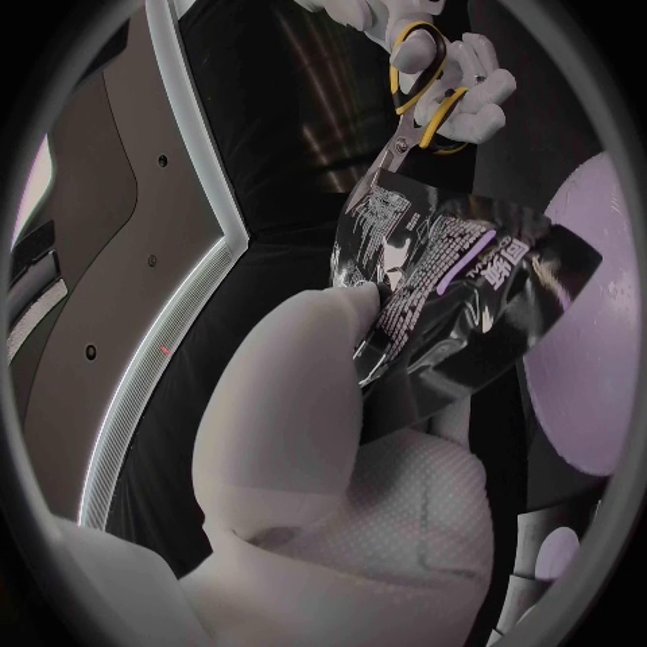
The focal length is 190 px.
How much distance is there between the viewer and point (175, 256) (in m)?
1.023

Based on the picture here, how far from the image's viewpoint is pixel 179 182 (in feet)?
2.986

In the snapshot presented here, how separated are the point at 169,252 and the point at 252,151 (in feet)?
2.737

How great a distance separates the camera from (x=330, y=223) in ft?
4.312

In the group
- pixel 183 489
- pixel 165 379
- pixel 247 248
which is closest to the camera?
pixel 183 489

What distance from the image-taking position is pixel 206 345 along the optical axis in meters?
1.015

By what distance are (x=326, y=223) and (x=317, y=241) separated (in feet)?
0.523

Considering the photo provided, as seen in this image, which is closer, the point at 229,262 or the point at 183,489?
the point at 183,489

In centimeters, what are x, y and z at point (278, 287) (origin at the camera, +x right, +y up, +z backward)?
(-30.1, 17.9, -112.7)

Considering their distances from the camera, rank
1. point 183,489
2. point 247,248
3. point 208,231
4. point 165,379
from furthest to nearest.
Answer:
point 247,248 > point 208,231 > point 165,379 > point 183,489

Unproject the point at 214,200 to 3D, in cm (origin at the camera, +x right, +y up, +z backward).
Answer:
(-89.1, 79.1, -118.7)

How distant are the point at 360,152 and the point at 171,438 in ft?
5.650

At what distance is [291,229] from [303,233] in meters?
0.154

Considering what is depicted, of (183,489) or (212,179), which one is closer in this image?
(183,489)

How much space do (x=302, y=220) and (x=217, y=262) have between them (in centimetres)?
76.2

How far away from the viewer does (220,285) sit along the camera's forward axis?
1.379 m

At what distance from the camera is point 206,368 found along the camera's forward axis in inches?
35.80

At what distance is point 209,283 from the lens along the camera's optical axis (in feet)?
4.282

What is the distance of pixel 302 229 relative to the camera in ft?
4.575

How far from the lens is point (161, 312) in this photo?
3.171ft

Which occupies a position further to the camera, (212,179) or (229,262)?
(229,262)

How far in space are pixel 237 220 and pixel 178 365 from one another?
1.074 m

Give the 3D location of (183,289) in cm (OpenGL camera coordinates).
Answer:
(-105.0, 20.0, -110.6)
